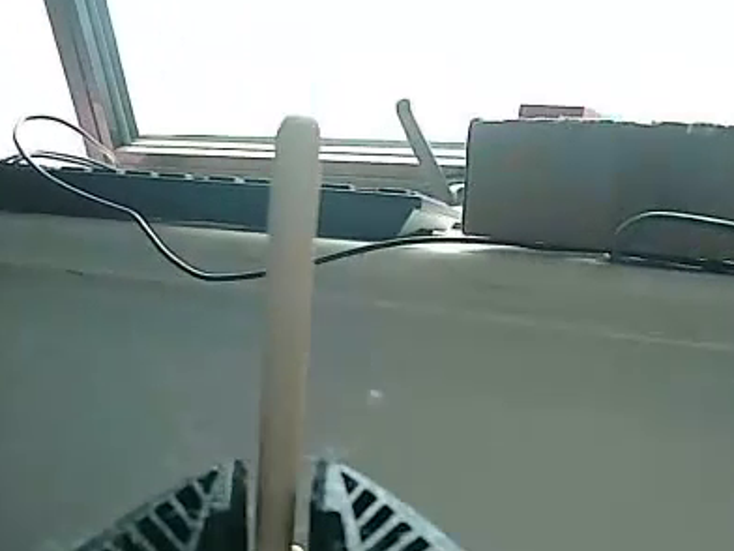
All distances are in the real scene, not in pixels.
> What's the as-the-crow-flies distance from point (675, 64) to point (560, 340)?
My estimate is 41.1 cm.
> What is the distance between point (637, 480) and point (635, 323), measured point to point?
Somewhere around 7.4 cm.
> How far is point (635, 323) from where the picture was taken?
34.7 cm from the camera.
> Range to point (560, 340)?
37.5 cm or so.
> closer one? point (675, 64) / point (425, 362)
Point (425, 362).
